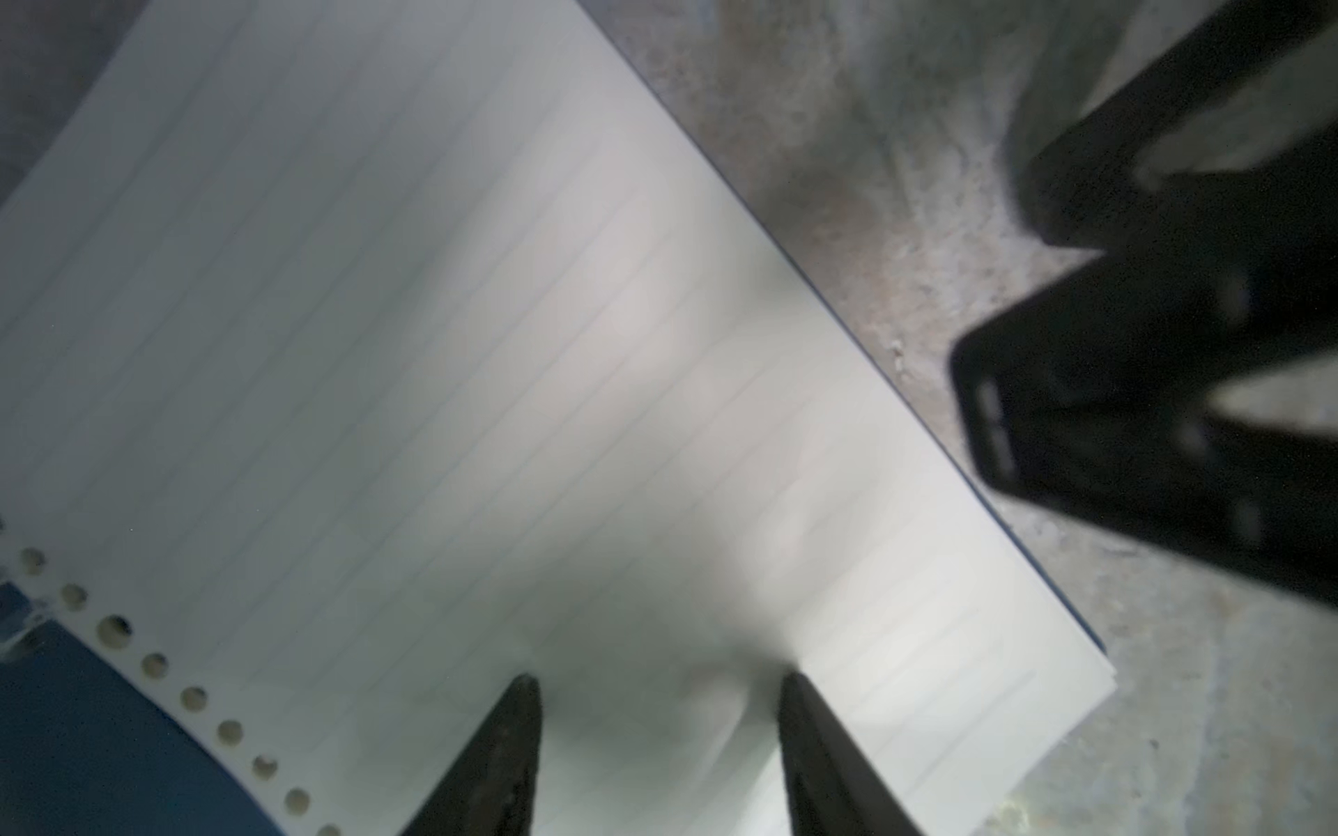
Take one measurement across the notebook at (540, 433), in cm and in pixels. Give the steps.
Real span ≈ 15.4 cm
Endpoints: (183, 728), (772, 242)
Span in pixels = √((772 - 183)² + (728 - 242)²) = 764 px
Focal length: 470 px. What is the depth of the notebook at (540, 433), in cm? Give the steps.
Distance from the camera = focal length × real span / span in pixels = 470 × 15.4 / 764 = 9.5 cm
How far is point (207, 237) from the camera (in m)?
0.08
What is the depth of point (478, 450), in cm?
9.0
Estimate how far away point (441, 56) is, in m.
0.08
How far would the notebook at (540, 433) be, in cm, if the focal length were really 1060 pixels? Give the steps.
Distance from the camera = focal length × real span / span in pixels = 1060 × 15.4 / 764 = 21.4 cm
